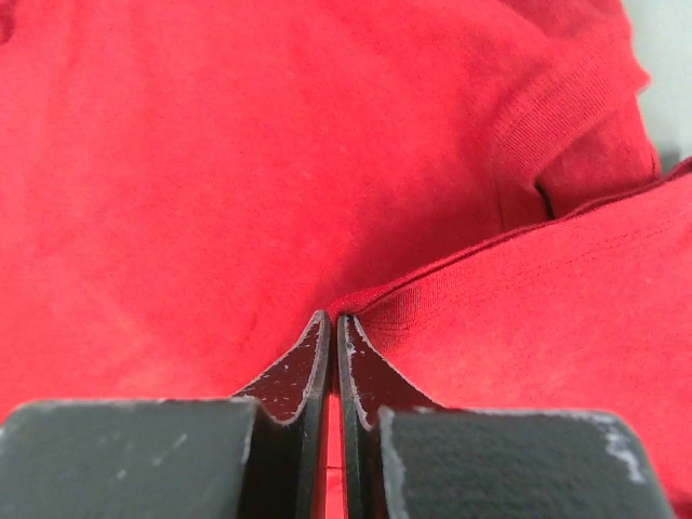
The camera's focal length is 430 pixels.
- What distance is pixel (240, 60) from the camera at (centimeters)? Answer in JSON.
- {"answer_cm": 19.3}
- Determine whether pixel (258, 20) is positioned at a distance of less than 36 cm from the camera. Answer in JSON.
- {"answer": true}
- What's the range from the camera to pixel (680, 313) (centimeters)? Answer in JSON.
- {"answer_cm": 15.9}
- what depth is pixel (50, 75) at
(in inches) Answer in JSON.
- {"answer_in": 8.3}
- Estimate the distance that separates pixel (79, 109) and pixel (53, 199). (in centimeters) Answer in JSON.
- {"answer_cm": 5.1}
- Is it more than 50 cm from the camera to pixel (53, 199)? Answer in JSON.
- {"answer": false}
